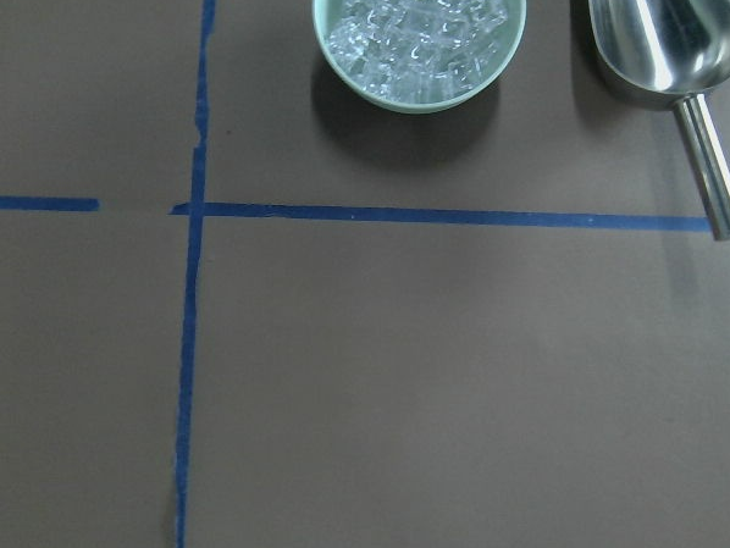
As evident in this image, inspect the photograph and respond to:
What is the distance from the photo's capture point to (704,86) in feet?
1.203

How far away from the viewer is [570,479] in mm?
389

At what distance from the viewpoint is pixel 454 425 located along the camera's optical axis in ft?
1.292

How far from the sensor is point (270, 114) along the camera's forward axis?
0.413 metres

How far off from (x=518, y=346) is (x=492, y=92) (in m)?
0.184

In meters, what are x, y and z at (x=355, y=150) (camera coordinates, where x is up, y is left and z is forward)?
(0.089, 0.007, 0.409)

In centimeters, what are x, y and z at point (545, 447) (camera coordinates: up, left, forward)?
(-12.1, -12.5, 39.1)

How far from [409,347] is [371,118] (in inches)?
6.57

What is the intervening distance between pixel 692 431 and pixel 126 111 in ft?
1.523

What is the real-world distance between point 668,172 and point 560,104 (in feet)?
0.298

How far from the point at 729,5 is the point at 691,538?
14.23 inches

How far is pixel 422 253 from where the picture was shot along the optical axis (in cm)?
40.3

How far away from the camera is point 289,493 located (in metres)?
0.395

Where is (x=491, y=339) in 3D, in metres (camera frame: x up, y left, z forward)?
(-0.047, -0.089, 0.397)

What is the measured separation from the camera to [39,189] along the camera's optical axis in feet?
1.362

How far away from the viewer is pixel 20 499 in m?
0.401

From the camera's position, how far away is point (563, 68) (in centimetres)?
40.8

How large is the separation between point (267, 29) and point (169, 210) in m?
0.151
